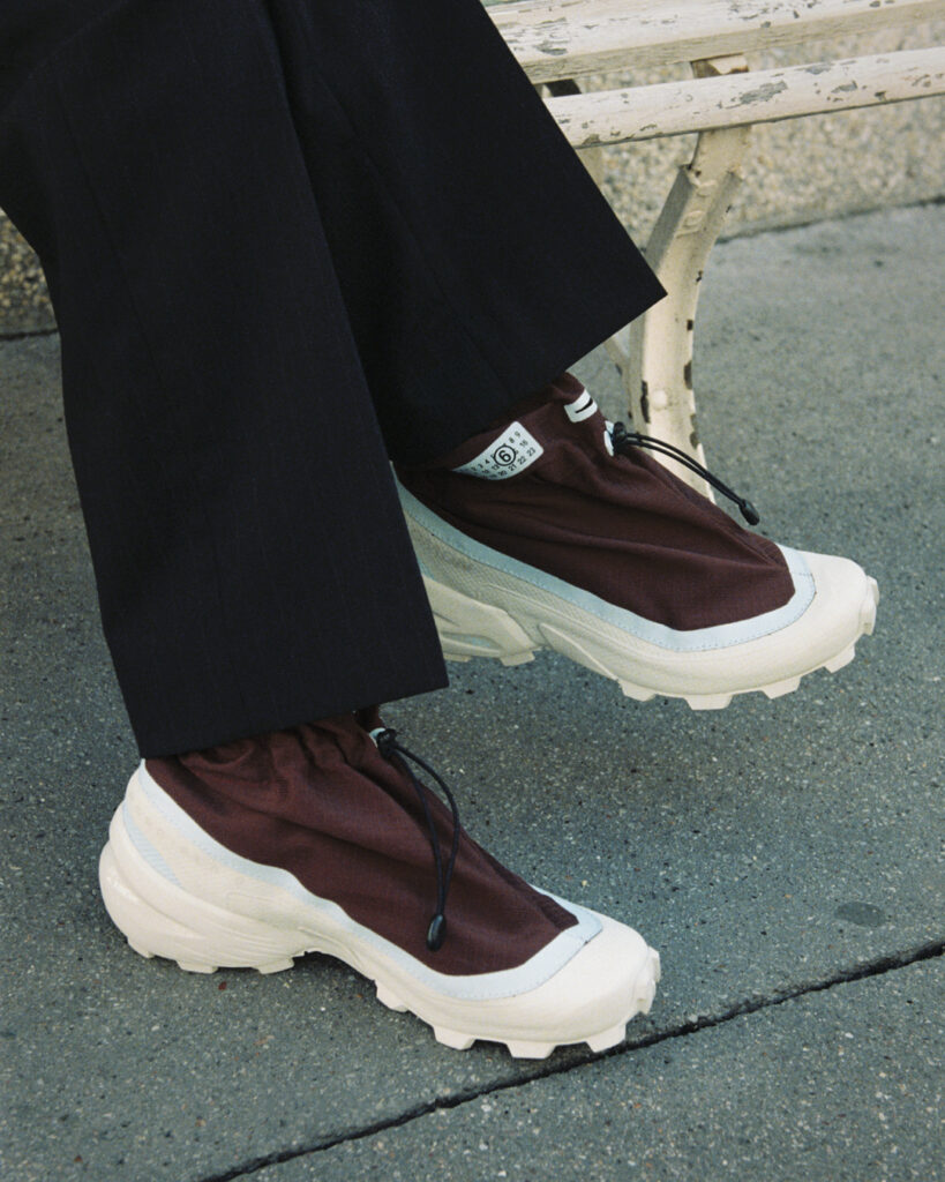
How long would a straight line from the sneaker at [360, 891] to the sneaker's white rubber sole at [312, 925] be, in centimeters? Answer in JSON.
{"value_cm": 3.9}
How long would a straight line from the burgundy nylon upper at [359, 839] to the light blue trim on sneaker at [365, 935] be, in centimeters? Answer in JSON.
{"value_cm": 5.9}
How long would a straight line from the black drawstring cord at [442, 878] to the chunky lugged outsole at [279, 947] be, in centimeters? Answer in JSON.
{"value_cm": 10.8}
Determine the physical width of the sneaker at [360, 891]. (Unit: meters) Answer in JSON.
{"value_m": 0.105}
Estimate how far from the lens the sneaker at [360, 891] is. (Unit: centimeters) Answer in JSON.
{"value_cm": 106.9}
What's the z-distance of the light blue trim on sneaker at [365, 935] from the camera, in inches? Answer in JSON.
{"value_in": 42.5}
